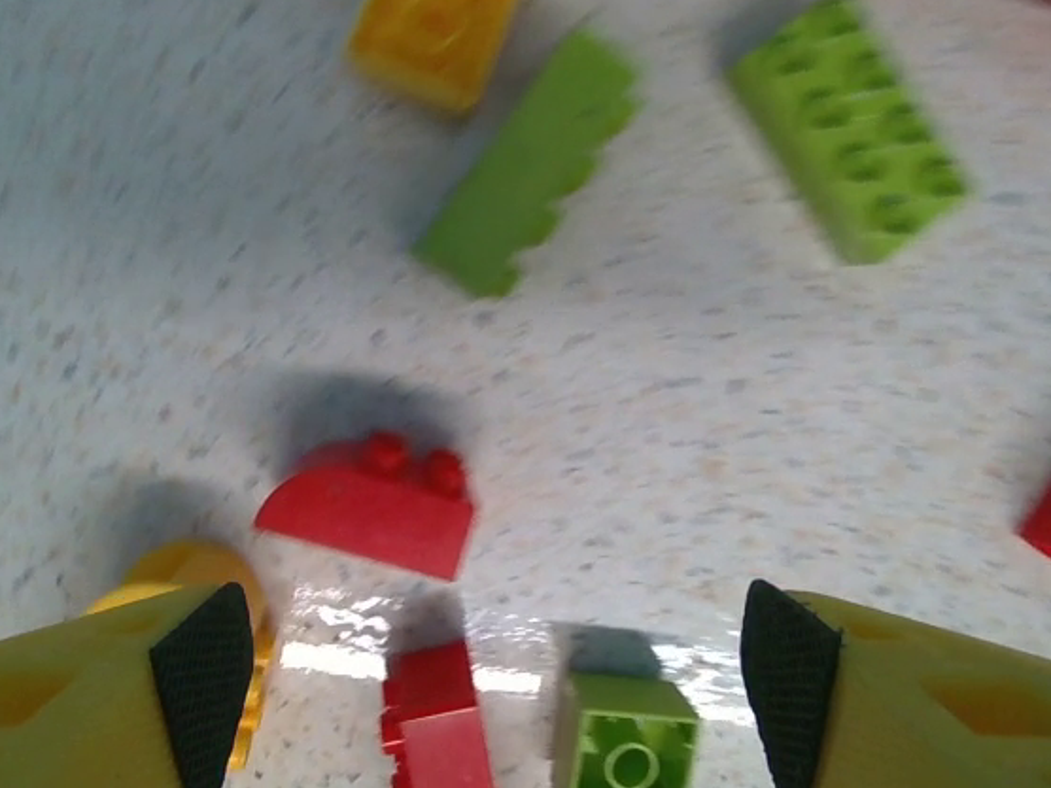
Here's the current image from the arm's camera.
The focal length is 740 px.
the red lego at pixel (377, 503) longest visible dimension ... 4 centimeters
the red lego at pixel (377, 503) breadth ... 3 centimeters
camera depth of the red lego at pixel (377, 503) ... 16 centimeters
